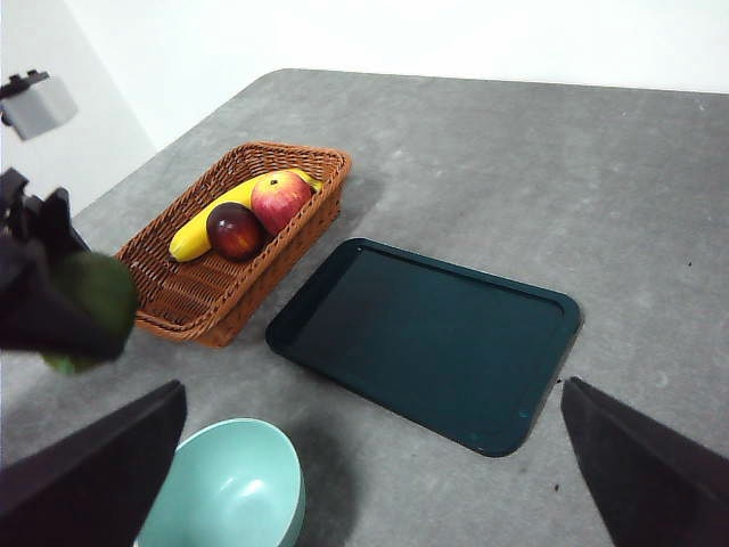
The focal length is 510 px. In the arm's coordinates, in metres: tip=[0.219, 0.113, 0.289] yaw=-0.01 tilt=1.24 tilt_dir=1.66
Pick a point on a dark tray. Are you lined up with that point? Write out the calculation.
Dark tray: at (427, 343)
Going straight down, the gripper lands: below the image
Error right in the image ≈ -0.021 m
Error up in the image ≈ 0.236 m
Image right, in the arm's axes = (cos(yaw), sin(yaw)) = (cos(-0.01), sin(-0.01)) = (1.000, -0.010)
Image up, in the arm's axes = (-sin(yaw), cos(yaw)) = (0.010, 1.000)
Move = error right × image right + error up × image up = -0.021 × (1.000, -0.010) + 0.236 × (0.010, 1.000) = (-0.019, 0.236) m
New position = tip + move = (0.219, 0.113) + (-0.019, 0.236) = (0.200, 0.349) m
Length of the move = √((-0.019)² + 0.236²) = 0.237 m
Lined up (within 0.02 m)? 0.237 ≥ 0.02, so no
